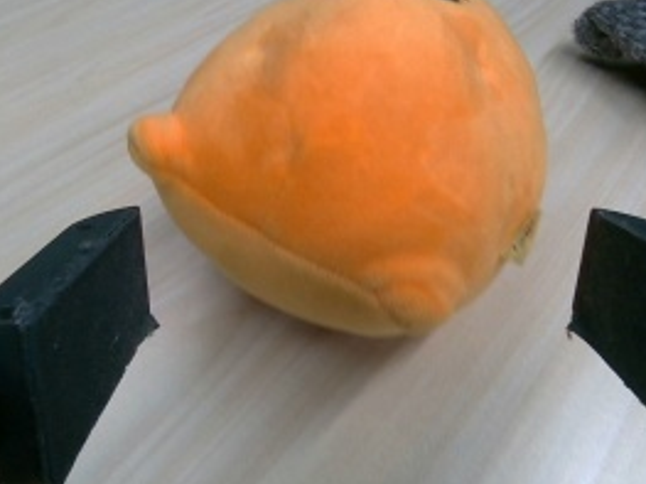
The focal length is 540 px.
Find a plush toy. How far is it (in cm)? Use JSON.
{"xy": [359, 136], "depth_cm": 14.0}
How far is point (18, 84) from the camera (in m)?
0.305
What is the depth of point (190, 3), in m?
0.375
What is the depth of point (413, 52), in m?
0.149
